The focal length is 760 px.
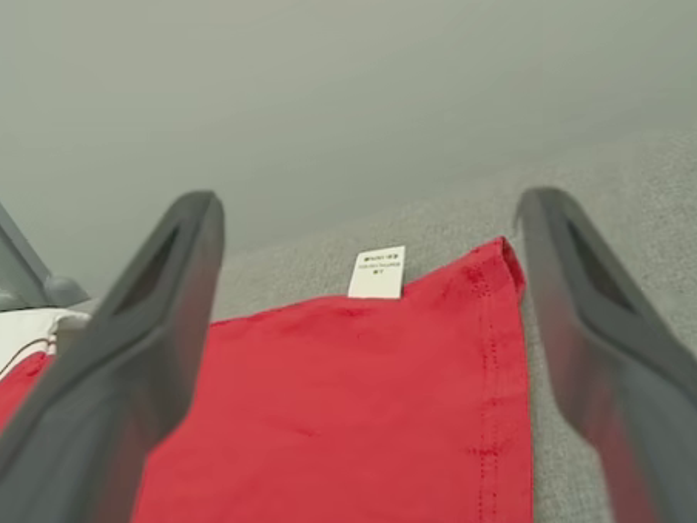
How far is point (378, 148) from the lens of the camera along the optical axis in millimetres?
695

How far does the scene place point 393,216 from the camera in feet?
1.446

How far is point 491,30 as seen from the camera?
609 mm

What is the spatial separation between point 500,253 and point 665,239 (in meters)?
0.074

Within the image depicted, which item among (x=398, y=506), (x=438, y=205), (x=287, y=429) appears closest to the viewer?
(x=398, y=506)

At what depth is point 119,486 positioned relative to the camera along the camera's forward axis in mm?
78

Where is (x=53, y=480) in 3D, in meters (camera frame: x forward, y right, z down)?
(0.071, -0.027, 0.020)

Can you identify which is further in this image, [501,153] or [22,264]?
[22,264]

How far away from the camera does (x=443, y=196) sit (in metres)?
0.439

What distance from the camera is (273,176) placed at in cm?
73.1

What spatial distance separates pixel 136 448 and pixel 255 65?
2.012 feet

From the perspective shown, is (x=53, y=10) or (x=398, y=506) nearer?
(x=398, y=506)

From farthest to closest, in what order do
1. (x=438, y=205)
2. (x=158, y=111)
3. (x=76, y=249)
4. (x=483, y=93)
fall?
1. (x=76, y=249)
2. (x=158, y=111)
3. (x=483, y=93)
4. (x=438, y=205)

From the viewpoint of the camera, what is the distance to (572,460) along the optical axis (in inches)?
10.17

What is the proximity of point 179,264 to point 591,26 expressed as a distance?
57.8cm

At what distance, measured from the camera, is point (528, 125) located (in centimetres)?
65.8

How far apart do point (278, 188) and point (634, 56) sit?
34.5 centimetres

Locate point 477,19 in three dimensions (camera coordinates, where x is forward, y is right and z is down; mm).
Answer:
(605, 107, -199)

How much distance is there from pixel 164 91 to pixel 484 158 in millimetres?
303

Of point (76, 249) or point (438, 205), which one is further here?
point (76, 249)

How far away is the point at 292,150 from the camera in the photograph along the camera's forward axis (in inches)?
27.89

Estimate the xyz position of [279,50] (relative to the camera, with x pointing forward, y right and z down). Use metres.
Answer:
(0.647, -0.060, -0.185)

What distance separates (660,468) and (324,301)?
0.295 metres
